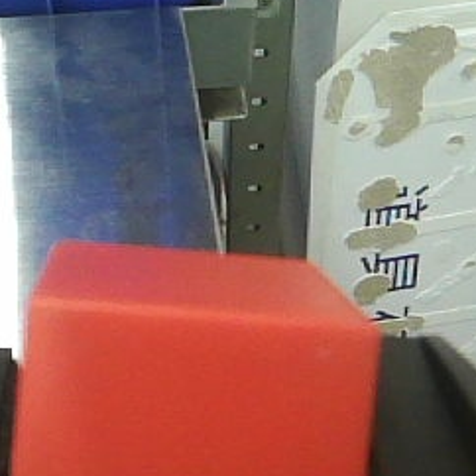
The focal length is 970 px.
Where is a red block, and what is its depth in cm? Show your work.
Location: (197, 392)
Edges: (14, 439), (367, 467)
Size in the image = √((367 − 14)² + (467 − 439)²) = 354 px
Physical size ≈ 3.2 cm
Depth = focal length × physical size / size in the image = 970 × 3.2 / 354 = 8.8 cm
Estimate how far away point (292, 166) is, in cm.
99.3
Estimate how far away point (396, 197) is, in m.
0.983
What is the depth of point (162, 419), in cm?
8.7
